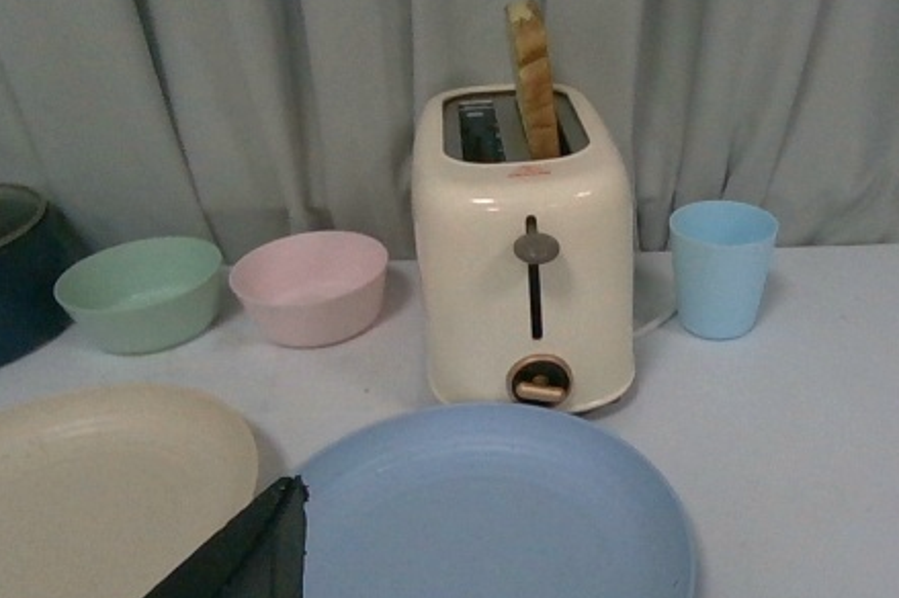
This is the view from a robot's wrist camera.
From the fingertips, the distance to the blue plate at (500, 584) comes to 32.7 cm.
